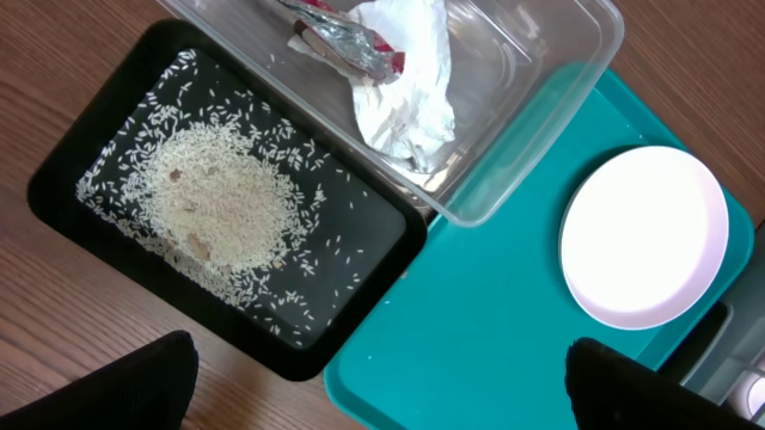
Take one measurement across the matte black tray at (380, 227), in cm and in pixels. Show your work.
Real span ~ 29.6 cm
Opposite edges: (91, 102), (363, 316)
Span in pixels = sqrt((363 - 91)**2 + (316 - 102)**2) = 346 px
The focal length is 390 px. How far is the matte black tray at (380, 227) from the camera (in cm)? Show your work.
Distance from the camera = focal length * real span / span in pixels = 390 * 29.6 / 346 = 33.4 cm
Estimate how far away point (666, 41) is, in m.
0.380
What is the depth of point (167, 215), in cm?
33.6
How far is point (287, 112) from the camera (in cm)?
33.8
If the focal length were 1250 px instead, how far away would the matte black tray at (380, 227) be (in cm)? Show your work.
Distance from the camera = focal length * real span / span in pixels = 1250 * 29.6 / 346 = 106.9 cm
